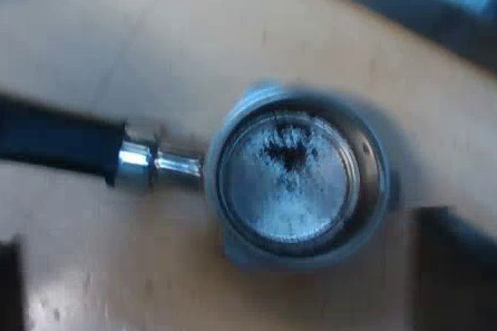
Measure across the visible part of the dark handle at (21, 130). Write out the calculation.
Actual size ~ 2.0 cm
Edge pixels: (15, 160), (28, 104)
Apparent size = sqrt((28 - 15)**2 + (160 - 104)**2) = 57 px
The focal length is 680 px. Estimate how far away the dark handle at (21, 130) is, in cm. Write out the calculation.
Distance from the camera = focal length * actual size / apparent size = 680 * 2.0 / 57 = 23.9 cm
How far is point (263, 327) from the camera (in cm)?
24.9
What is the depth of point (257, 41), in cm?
26.2
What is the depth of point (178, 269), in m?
0.253
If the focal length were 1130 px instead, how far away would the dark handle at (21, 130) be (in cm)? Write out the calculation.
Distance from the camera = focal length * actual size / apparent size = 1130 * 2.0 / 57 = 39.6 cm
